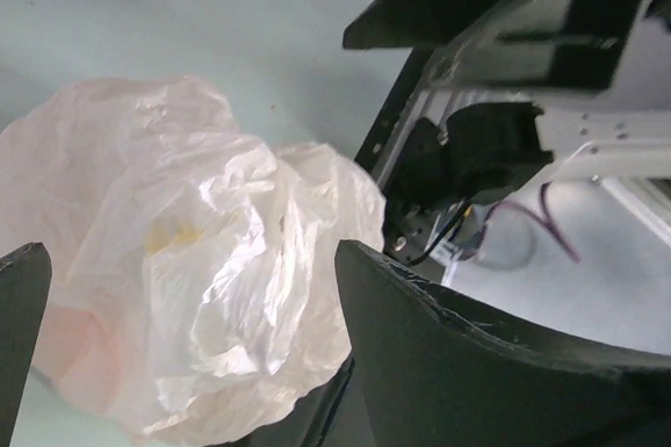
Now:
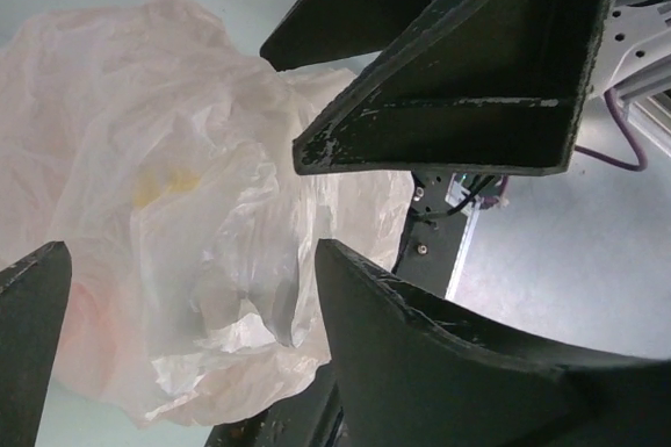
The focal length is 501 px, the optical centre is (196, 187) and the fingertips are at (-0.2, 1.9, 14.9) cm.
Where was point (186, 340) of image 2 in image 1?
[184, 365]
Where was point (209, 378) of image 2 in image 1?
[199, 401]
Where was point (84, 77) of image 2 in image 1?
[110, 141]
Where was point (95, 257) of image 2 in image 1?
[108, 290]
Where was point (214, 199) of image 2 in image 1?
[213, 251]
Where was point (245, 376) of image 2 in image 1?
[230, 402]
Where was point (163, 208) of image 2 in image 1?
[171, 255]
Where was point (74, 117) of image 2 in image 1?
[100, 174]
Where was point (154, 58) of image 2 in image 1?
[171, 132]
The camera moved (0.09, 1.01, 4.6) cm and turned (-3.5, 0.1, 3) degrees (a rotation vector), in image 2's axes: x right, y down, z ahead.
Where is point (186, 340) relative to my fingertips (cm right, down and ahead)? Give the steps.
Match in image 1: (184, 365)
Lens distortion: small
With the camera's turn undone = (184, 365) rotated by (3.5, -0.1, -3) degrees = (192, 332)
Disparity in y = 332 - 340 = -8 px, too small to triangulate
Depth ≈ 17.2 cm
Right of the camera = (x - centre x) · depth / focal length = (186 - 196) · 17.2 / 501 = -0.3 cm
Down from the camera = (y - centre y) · depth / focal length = (340 - 187) · 17.2 / 501 = 5.3 cm
From the fingertips = (right, down, depth) - fingertips = (-0.3, 5.3, 17.2) - (-0.2, 1.9, 14.9) = (-0.1, 3.4, 2.3) cm
Would closing now pinch that exact spot? no
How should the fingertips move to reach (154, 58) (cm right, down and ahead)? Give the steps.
Match in image 1: (171, 132)
Lens distortion: small
With the camera's turn undone = (171, 132) rotated by (3.5, -0.1, -3) degrees = (166, 102)
Disparity in y = 102 - 58 = 44 px
Pixels from centre = 102 - 187 = -85 px
Depth = (focal length · move down - pixels from centre · move ahead) / disparity = (501 · 1.01 - (-85) · 4.6) / 44 = (506.01 - (-391)) / 44 = 897.01 / 44 = 20.4 cm
Right of the camera = (x - centre x) · depth / focal length = (154 - 196) · 20.4 / 501 = -1.7 cm
Down from the camera = (y - centre y) · depth / focal length = (58 - 187) · 20.4 / 501 = -5.3 cm
From the fingertips = (right, down, depth) - fingertips = (-1.7, -5.3, 20.4) - (-0.2, 1.9, 14.9) = (-1.5, -7.2, 5.5) cm
Would closing now pinch that exact spot? no
